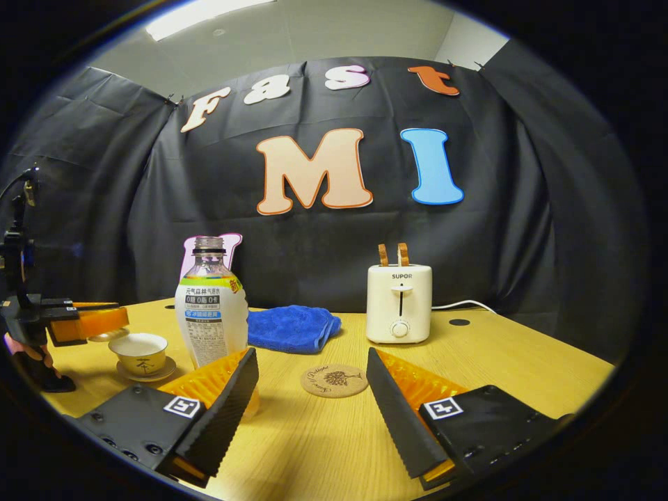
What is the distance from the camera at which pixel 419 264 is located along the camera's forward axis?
0.615 meters

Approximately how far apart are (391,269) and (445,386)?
31.2 cm

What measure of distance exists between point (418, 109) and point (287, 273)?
2.646 feet

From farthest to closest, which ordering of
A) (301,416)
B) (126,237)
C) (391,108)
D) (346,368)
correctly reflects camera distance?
(126,237) > (391,108) > (346,368) > (301,416)

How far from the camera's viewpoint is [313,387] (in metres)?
0.234

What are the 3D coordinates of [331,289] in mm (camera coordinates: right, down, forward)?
(-7, 135, 679)

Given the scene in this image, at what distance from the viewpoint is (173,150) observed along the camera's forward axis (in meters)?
0.835

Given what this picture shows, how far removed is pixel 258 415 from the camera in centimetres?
16.7

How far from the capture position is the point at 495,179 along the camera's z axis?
1.749 ft

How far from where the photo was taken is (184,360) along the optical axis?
26.6 cm

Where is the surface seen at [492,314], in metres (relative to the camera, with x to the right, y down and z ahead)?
(0.461, 0.202, 0.499)

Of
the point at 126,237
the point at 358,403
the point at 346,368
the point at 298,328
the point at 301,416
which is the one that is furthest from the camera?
the point at 126,237

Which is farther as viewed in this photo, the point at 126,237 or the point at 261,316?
the point at 126,237

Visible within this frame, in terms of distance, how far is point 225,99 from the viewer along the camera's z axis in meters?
0.830

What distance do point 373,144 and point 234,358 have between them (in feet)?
2.417

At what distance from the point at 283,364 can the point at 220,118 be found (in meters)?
1.164

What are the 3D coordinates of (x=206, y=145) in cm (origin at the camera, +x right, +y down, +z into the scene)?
(-57.8, -56.0, 80.7)

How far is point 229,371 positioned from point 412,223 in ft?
2.034

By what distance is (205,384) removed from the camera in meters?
0.079

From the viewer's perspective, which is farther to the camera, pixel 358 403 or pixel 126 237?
pixel 126 237

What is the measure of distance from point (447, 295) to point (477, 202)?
13.00 inches

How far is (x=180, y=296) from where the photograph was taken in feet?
0.449

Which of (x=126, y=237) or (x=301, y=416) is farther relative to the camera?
(x=126, y=237)
